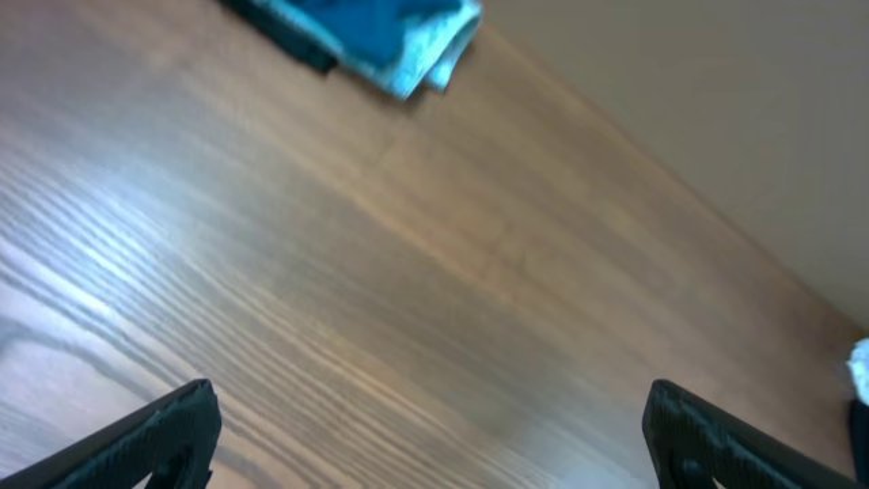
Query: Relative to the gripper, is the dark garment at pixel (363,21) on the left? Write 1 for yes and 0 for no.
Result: 1
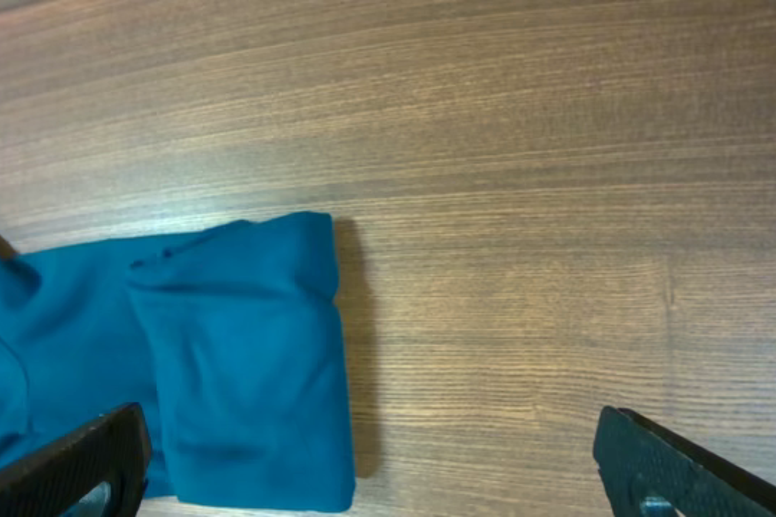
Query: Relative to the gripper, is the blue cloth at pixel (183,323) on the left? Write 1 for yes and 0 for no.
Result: 1
